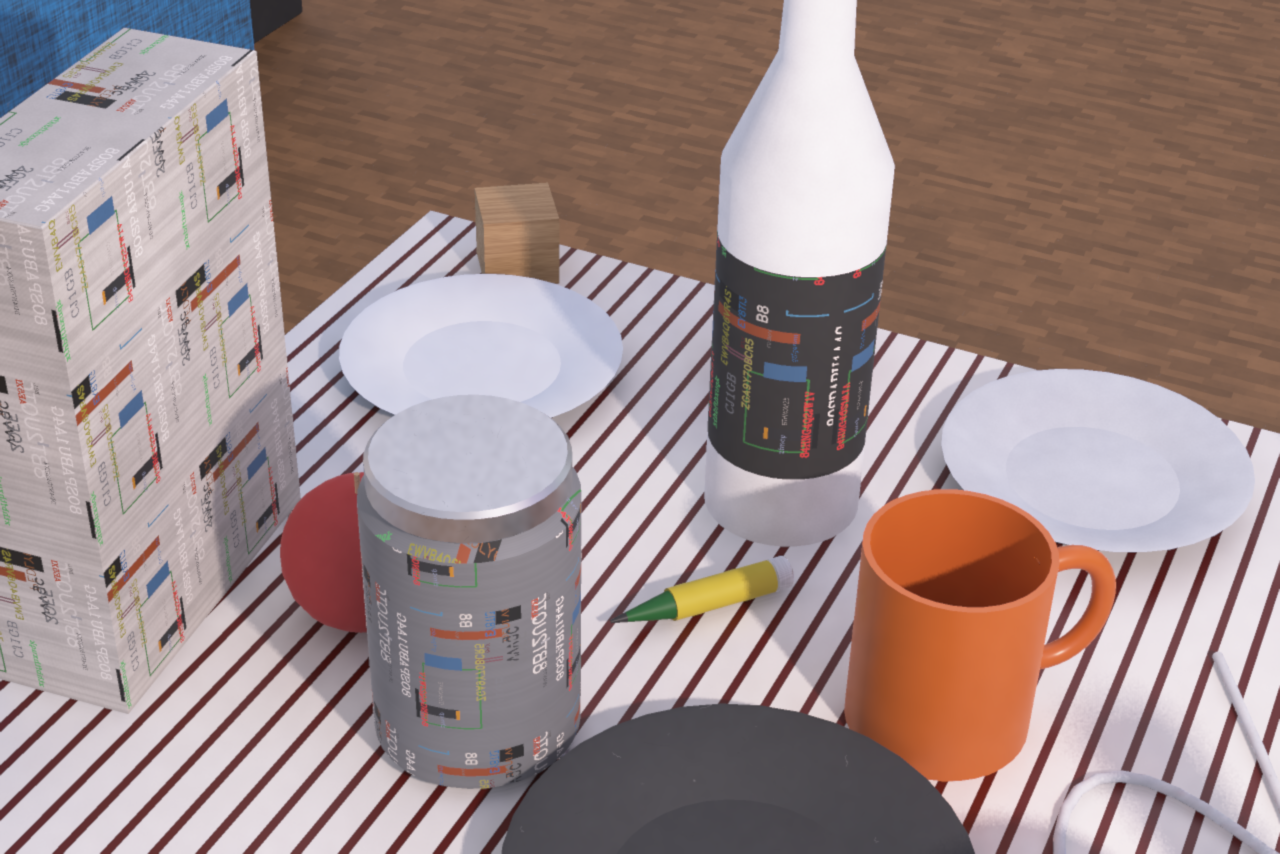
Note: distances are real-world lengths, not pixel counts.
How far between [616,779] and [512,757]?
4.3 centimetres

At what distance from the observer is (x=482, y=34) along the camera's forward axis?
317.5 centimetres

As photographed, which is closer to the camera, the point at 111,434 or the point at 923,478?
the point at 111,434

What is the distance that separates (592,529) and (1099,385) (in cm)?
28.5

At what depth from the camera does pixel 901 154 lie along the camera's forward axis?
2866mm

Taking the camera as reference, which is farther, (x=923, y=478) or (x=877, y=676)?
(x=923, y=478)

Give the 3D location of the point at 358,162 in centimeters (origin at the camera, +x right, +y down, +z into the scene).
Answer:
(-40.1, -37.7, 281.2)

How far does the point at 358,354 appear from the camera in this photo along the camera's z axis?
1.047 m

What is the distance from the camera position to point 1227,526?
3.064 feet

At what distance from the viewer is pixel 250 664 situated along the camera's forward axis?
867mm

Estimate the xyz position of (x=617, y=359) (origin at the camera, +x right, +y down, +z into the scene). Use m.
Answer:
(-0.012, -0.036, 1.045)

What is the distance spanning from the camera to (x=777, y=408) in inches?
35.31

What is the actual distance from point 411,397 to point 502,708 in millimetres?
280

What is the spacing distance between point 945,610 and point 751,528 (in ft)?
0.617

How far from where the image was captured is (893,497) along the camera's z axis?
3.201ft

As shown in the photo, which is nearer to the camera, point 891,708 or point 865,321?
point 891,708

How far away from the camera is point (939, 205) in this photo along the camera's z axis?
2.745 m
